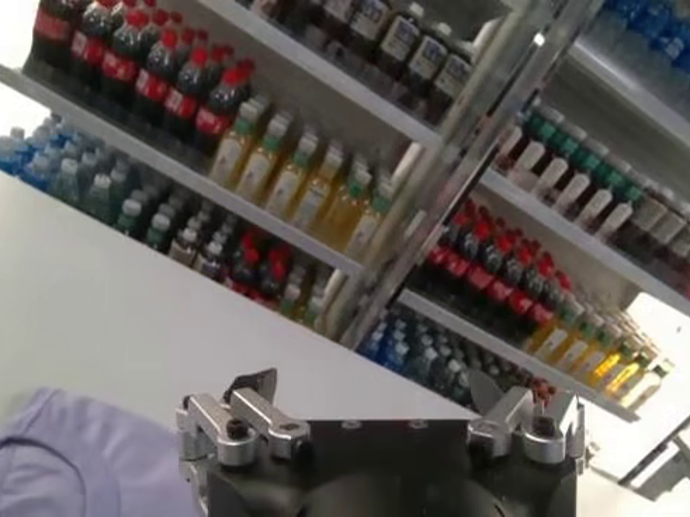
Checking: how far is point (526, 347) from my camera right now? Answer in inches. Roughly 51.0 inches from the viewpoint.
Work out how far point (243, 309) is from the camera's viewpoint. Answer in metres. I'd estimate 0.566 metres.
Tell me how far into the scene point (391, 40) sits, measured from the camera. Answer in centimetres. Somewhere near 102.0 centimetres.
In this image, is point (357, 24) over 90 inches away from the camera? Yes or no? no
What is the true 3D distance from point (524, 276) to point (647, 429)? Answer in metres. Roughly 0.867 metres.
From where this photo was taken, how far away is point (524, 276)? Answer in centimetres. Around 122.0 centimetres.
